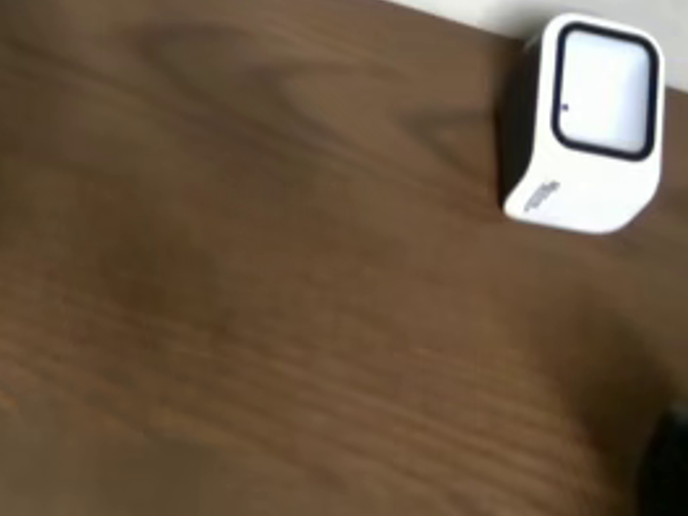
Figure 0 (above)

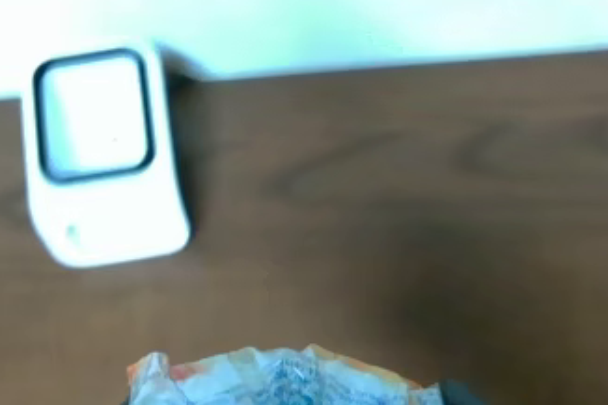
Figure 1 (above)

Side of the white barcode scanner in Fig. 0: right.
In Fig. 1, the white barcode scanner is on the left.
